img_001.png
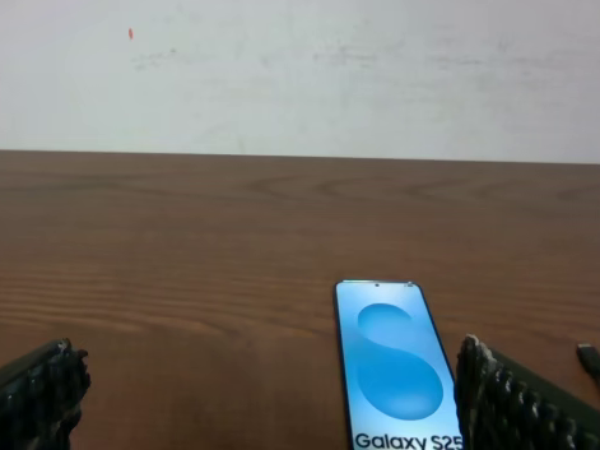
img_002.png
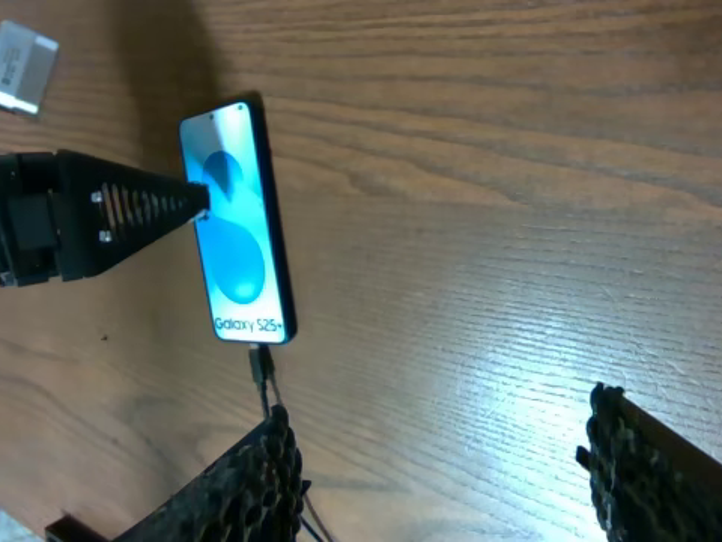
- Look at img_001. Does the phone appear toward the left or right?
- Right.
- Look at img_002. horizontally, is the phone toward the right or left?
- Left.
